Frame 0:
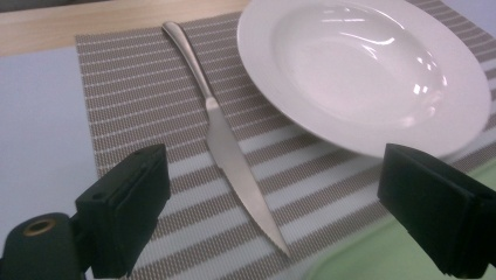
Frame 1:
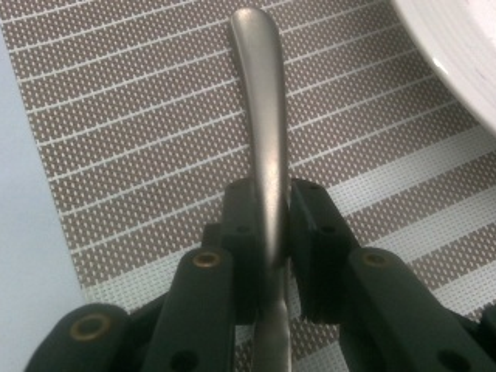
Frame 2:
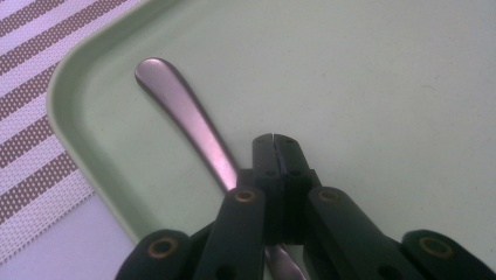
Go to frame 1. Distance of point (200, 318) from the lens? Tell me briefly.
5.5 cm.

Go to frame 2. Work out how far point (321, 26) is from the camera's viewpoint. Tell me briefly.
That's 13.3 cm.

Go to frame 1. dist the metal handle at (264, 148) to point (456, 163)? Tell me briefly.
7.5 cm

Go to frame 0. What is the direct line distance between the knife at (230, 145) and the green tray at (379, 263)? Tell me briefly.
I get 12.0 cm.

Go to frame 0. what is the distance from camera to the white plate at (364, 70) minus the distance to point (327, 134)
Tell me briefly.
7.7 cm behind.

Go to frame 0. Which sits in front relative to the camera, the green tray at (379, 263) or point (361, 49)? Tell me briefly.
That's the green tray at (379, 263).

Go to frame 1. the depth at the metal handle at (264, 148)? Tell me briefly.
About 9.9 cm.

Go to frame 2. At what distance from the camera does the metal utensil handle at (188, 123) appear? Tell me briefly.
11.4 cm from the camera.

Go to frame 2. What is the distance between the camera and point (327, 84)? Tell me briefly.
Somewhere near 12.4 cm.

